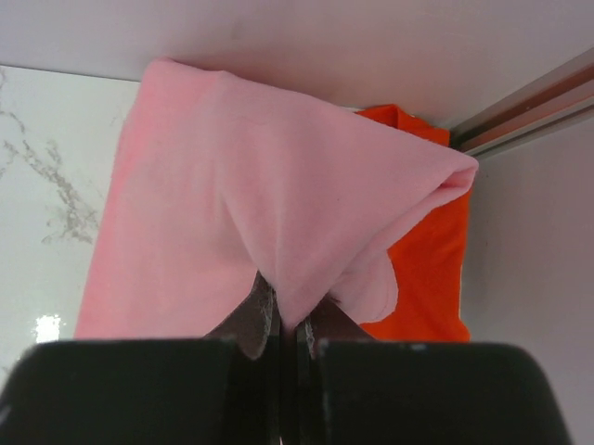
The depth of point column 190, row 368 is 3.2cm.
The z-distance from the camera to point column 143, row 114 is 22.9cm.
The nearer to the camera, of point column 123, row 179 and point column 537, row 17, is point column 537, row 17.
